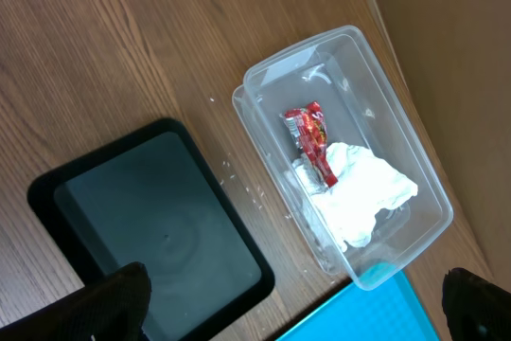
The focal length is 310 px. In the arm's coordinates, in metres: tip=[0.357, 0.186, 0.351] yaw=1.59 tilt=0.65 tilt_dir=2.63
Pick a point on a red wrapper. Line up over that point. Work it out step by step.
Red wrapper: pixel (304, 118)
Spot straight below the gripper: (205, 217)
Offset right in the image ≈ 0.138 m
Offset up in the image ≈ 0.149 m
Image right, in the arm's axes = (cos(yaw), sin(yaw)) = (cos(1.59), sin(1.59)) = (-0.019, 1.000)
Image up, in the arm's axes = (-sin(yaw), cos(yaw)) = (-1.000, -0.019)
Move = offset right × image right + offset up × image up = 0.138 × (-0.019, 1.000) + 0.149 × (-1.000, -0.019) = (-0.152, 0.135) m
New position = tip + move = (0.357, 0.186) + (-0.152, 0.135) = (0.205, 0.321) m
Distance to move = √((-0.152)² + 0.135²) = 0.203 m
Lined up before moving (within 0.02 m)? 0.203 ≥ 0.02, so no
